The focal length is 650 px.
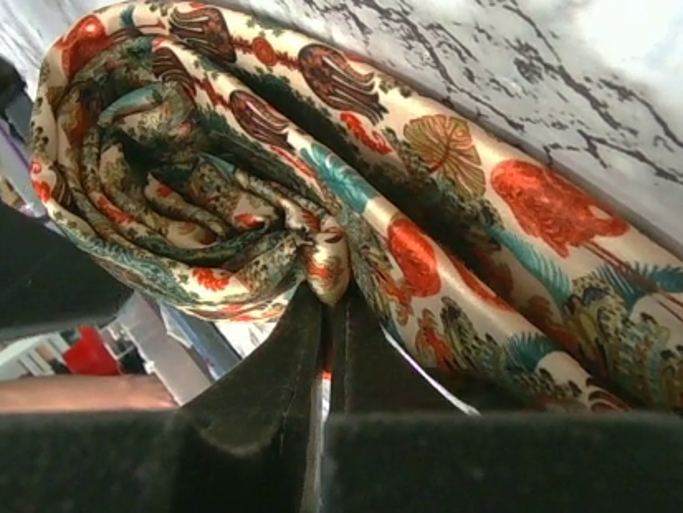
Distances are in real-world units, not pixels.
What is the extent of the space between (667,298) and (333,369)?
0.156ft

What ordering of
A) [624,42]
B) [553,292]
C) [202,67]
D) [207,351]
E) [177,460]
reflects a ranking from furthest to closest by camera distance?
[207,351], [202,67], [553,292], [624,42], [177,460]

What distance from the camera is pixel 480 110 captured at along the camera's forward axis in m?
0.082

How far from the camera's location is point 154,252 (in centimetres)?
13.9

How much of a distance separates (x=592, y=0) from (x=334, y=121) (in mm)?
51

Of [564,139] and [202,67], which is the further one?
[202,67]

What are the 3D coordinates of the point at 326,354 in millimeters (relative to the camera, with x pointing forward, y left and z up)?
(107, 2, -16)

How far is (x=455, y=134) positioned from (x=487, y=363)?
0.031 m

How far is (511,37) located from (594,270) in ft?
0.096

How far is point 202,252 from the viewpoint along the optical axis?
0.447 feet

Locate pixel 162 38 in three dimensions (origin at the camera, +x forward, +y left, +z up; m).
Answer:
(0.126, 0.035, 0.043)

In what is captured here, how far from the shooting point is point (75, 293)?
7.10 inches

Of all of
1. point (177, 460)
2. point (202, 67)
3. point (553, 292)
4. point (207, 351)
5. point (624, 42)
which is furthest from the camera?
point (207, 351)

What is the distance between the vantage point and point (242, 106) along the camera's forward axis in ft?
0.379

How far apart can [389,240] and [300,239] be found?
0.032 m

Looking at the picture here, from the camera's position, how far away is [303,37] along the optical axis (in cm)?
10.1

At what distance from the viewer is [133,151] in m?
0.144

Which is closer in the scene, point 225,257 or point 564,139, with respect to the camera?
point 564,139

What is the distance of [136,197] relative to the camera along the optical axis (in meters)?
0.144

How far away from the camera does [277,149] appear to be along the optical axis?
0.114 m

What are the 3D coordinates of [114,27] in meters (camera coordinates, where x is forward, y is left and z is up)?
(0.129, 0.046, 0.046)

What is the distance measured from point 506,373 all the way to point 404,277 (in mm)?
21

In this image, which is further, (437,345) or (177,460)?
(437,345)
